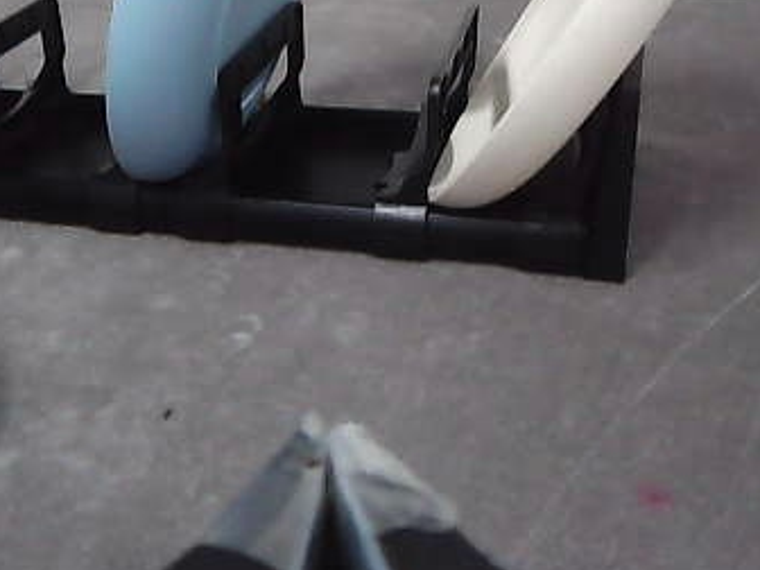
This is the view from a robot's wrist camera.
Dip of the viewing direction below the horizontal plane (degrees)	32
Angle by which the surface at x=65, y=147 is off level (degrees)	3
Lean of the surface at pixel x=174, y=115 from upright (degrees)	21
